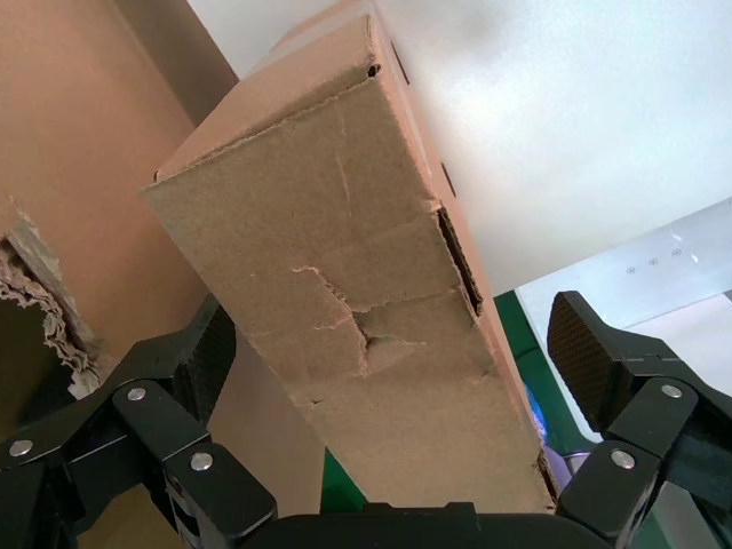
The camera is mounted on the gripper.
Which of the spot at (170, 103) and the spot at (695, 233) is the camera farther from? Answer in a sentence. -> Ranking the spot at (170, 103) and the spot at (695, 233) by depth, the farther comes out as the spot at (695, 233).
Work out which of the spot at (724, 440) and the spot at (150, 238) is closer to the camera. Answer in a sentence. -> Of the spot at (724, 440) and the spot at (150, 238), the one in front from the camera's view is the spot at (724, 440).
Give an estimate of the distance between the spot at (170, 103) and the spot at (641, 170). Reply in plain English. -> Straight-line distance, the spot at (170, 103) to the spot at (641, 170): 0.336 m.
depth from camera for the spot at (641, 170)
Answer in a sentence. -> In this image, the depth of the spot at (641, 170) is roughly 0.369 m.
Let me know the depth of the spot at (162, 429). Answer in a sentence. -> Along the camera's viewing axis, the spot at (162, 429) is 0.093 m out.
Compute the depth of the spot at (631, 480) in camera coordinates. Tell me briefly. -> The camera depth at the spot at (631, 480) is 0.080 m.
